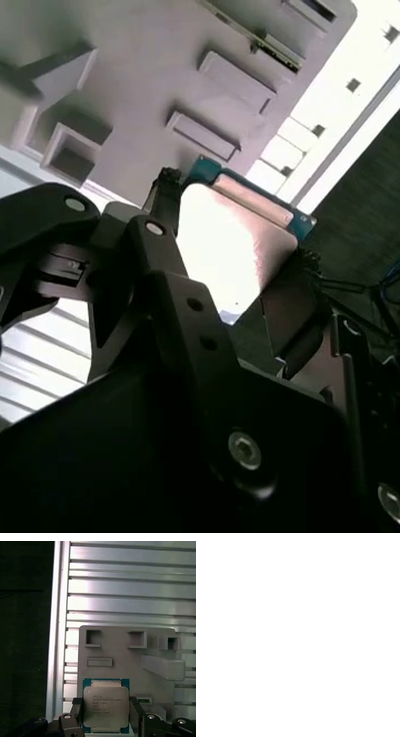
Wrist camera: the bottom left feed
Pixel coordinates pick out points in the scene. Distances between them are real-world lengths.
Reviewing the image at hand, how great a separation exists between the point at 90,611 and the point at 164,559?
21.3 centimetres

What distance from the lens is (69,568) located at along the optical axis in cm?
37.7

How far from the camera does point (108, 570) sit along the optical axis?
14.87 inches

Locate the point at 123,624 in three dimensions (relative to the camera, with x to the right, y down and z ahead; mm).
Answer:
(58, -33, 374)

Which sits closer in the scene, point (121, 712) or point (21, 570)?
point (121, 712)

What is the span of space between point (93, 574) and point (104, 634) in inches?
5.61

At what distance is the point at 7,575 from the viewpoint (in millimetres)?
1203

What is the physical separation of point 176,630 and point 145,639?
10.1cm

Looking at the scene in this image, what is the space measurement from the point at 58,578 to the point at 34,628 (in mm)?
911

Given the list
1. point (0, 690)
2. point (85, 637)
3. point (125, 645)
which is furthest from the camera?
point (0, 690)

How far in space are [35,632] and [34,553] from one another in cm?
59.7

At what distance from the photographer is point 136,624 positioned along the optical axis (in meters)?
0.375

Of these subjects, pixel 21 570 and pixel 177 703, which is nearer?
pixel 177 703

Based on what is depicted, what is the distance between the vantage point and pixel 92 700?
150mm

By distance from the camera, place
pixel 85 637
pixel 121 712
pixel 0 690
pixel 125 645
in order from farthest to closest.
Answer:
pixel 0 690 → pixel 125 645 → pixel 85 637 → pixel 121 712

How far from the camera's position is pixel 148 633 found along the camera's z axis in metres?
0.367

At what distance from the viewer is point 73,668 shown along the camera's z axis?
0.369 meters

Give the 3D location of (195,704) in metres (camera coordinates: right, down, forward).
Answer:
(0.225, 0.152, 0.371)

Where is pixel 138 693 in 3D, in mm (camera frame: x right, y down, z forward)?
(90, 123, 361)

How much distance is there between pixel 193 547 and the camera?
1.251 ft

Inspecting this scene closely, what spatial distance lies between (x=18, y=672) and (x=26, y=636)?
273mm

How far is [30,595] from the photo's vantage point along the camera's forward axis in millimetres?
1205

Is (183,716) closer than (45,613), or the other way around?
(183,716)
